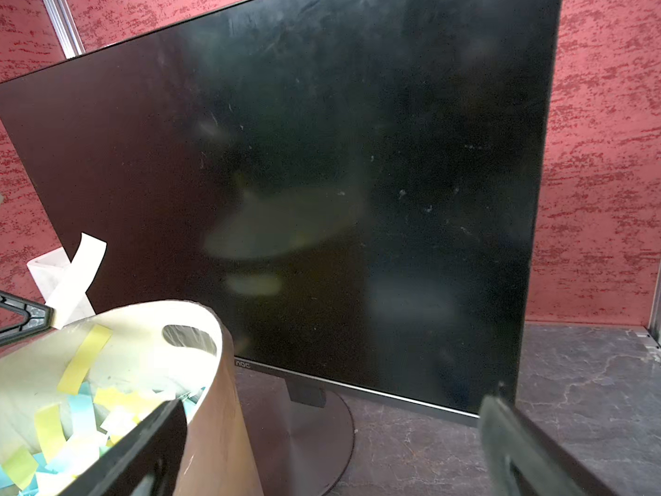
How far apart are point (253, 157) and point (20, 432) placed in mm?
343

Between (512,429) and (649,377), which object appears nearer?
(512,429)

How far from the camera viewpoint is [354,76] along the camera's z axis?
0.23m

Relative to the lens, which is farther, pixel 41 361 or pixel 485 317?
pixel 41 361

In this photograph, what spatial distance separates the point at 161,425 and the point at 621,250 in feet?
2.37

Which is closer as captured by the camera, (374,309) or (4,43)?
(374,309)

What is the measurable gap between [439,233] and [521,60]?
12.1 cm

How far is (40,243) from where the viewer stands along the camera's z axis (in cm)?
71.8

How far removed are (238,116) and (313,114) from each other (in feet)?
0.23

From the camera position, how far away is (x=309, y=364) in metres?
0.38

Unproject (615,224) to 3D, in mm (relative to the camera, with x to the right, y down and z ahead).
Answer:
(484, -38, 536)

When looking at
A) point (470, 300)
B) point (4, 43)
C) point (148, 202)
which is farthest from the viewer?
point (4, 43)

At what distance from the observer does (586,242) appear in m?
0.56

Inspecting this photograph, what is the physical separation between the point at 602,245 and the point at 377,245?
51.5 centimetres

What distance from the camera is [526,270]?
246 mm

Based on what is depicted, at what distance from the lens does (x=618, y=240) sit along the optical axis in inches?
21.44

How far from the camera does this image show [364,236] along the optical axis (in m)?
0.28

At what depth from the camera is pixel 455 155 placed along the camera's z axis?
229 millimetres

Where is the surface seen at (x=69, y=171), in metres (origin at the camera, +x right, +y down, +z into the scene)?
(-0.322, -0.088, 0.382)

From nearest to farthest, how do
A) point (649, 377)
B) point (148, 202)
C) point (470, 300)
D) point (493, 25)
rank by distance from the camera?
point (493, 25)
point (470, 300)
point (148, 202)
point (649, 377)

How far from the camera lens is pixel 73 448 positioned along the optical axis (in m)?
0.33

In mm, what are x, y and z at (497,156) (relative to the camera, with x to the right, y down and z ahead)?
(117, -60, 220)

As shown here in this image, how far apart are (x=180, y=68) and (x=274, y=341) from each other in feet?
0.93
